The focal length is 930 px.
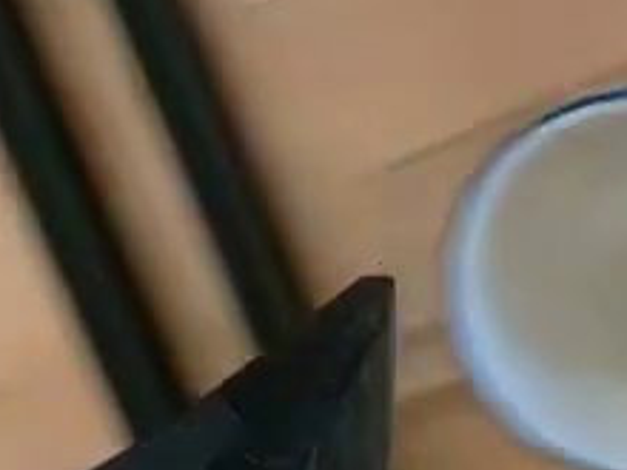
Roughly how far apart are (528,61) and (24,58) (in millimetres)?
157

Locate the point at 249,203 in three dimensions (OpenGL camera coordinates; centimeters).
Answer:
(-1.9, 1.0, -29.7)

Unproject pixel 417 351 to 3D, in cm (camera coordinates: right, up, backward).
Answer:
(3.5, -3.8, -31.0)

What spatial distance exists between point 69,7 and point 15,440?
15.1 centimetres

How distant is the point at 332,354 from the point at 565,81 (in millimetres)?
213

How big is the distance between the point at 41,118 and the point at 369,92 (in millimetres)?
103

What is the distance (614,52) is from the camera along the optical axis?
0.268 meters

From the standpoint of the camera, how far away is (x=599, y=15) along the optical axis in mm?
266

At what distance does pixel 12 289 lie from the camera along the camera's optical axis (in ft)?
1.072

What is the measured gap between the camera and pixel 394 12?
281 mm

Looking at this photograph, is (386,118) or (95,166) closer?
(386,118)

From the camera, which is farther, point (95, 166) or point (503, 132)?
point (95, 166)

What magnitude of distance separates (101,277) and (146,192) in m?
0.031

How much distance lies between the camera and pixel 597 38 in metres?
0.268

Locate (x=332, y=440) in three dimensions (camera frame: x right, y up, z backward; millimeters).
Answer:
(2, -15, -72)

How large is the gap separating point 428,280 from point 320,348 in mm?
220

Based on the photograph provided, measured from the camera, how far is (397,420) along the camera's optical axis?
0.318 meters

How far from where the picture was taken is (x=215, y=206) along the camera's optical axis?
11.65 inches

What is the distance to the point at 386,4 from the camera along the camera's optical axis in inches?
11.07

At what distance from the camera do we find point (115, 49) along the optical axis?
301 millimetres
